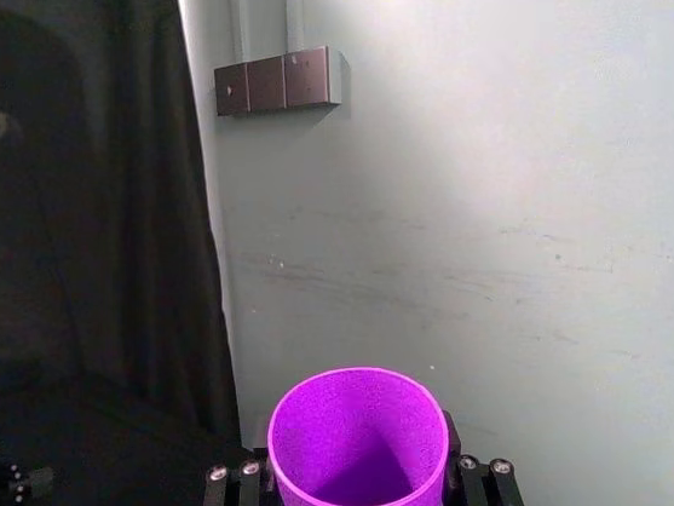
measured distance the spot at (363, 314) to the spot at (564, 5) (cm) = 53.1
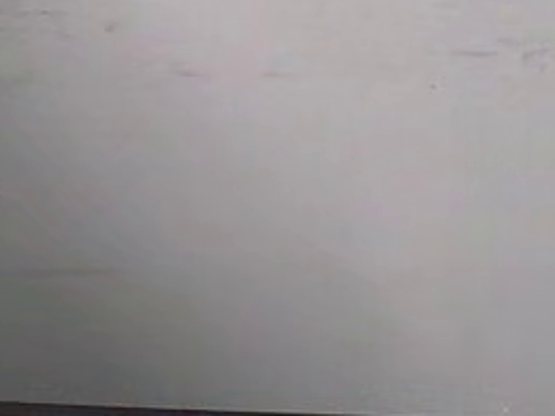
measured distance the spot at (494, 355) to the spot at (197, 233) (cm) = 29.0
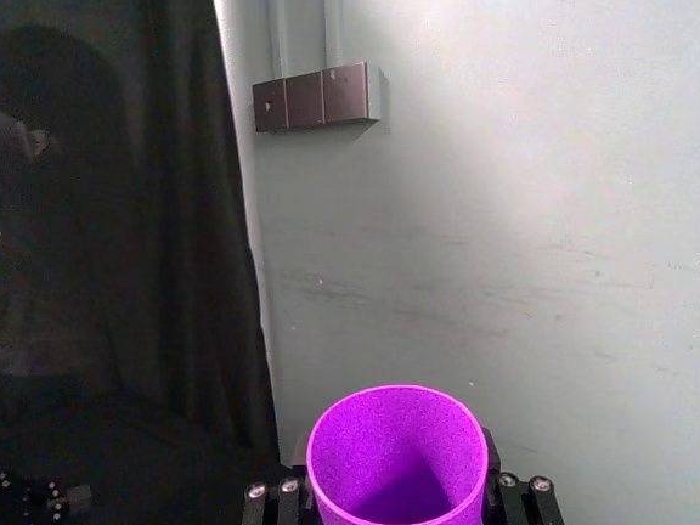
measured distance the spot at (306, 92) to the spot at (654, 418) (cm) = 70.6
